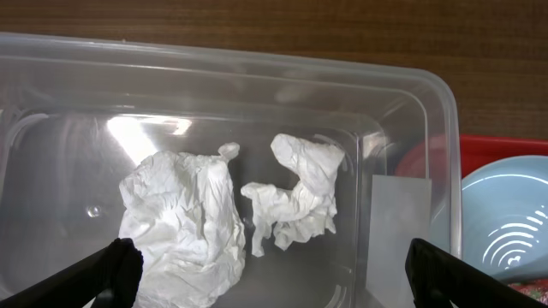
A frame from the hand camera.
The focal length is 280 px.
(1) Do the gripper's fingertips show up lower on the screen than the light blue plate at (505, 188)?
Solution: yes
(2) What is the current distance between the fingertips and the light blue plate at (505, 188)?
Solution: roughly 23.2 centimeters
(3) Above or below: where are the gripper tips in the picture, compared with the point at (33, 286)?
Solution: above
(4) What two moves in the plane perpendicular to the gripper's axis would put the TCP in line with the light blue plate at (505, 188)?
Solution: right by 19.1 centimeters and down by 5.3 centimeters
